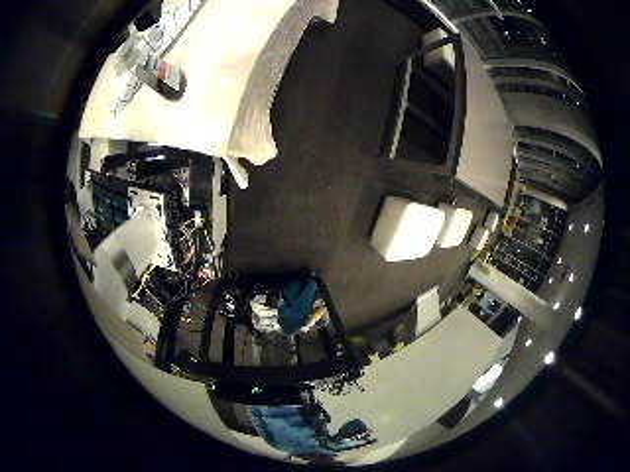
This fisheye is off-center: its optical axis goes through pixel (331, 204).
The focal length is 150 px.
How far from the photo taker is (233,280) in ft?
2.922

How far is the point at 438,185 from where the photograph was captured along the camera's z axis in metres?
1.585

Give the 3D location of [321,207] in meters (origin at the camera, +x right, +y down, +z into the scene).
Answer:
(-0.092, 0.093, 1.059)

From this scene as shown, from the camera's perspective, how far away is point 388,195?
1284 mm

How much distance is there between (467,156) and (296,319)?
140.4 cm

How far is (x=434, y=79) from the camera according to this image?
1253mm

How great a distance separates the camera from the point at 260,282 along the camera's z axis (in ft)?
3.277

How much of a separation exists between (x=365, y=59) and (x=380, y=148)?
29.89 inches

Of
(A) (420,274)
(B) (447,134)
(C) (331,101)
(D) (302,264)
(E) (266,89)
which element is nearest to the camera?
(E) (266,89)

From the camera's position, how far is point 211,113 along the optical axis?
8.92 inches

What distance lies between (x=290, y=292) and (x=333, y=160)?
0.911 m

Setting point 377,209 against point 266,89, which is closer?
point 266,89

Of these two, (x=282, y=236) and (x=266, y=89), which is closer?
(x=266, y=89)

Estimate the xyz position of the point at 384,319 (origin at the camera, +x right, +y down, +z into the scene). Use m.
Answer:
(0.857, 2.145, 1.975)

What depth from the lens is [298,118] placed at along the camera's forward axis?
2.839ft

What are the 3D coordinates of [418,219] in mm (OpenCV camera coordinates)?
(646, 193, 1048)

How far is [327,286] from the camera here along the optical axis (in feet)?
4.136

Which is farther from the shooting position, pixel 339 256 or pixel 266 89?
pixel 339 256

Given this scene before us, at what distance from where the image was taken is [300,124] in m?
0.878

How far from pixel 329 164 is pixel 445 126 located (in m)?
1.631

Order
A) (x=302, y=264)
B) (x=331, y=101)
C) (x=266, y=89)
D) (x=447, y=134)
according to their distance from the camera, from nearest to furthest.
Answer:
(x=266, y=89), (x=331, y=101), (x=302, y=264), (x=447, y=134)

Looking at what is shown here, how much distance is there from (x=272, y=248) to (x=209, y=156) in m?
0.741

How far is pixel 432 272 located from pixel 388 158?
241.7 centimetres
